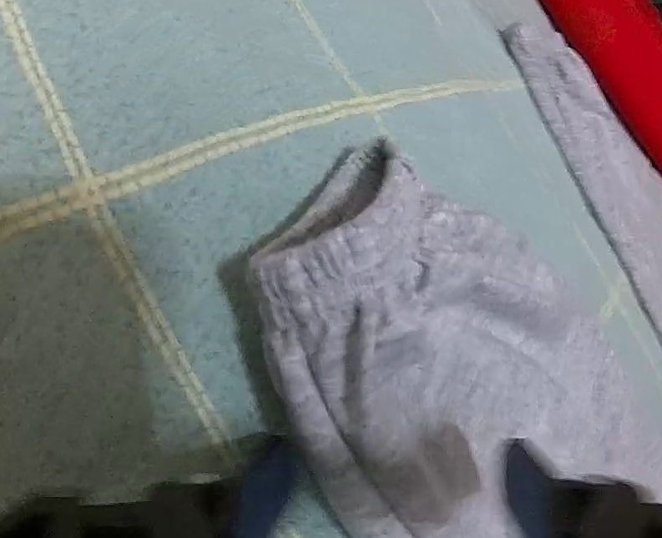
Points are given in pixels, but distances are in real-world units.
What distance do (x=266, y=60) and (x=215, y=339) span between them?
0.120m

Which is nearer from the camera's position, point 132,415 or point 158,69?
point 132,415

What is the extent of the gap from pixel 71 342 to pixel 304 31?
178 millimetres

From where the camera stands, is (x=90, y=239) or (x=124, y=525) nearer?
(x=124, y=525)

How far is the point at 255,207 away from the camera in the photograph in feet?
0.636

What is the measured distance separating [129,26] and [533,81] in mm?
353

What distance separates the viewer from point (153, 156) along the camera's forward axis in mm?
174

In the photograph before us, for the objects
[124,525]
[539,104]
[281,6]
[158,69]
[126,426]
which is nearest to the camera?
[124,525]

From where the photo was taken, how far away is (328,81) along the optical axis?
25.4 centimetres

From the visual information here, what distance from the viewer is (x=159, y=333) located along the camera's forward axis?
0.502 feet

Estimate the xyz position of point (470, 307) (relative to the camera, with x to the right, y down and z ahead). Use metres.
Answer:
(0.047, 0.013, 0.206)

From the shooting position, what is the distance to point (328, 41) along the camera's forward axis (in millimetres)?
269

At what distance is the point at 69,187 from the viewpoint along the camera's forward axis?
0.151m

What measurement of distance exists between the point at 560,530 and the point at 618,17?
2.401ft

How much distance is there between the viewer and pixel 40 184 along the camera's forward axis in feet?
0.475

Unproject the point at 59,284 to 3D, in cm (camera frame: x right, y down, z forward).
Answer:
(-6.5, 0.3, 13.9)

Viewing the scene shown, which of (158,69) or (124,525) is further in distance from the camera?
(158,69)

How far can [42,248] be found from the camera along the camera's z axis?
5.48 inches

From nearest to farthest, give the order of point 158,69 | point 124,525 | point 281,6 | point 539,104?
1. point 124,525
2. point 158,69
3. point 281,6
4. point 539,104

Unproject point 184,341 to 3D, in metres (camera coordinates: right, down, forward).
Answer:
(-0.038, 0.018, 0.157)

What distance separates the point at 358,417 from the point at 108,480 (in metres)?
0.065

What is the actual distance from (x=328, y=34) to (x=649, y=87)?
57.1 cm

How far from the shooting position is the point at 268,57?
0.232 metres
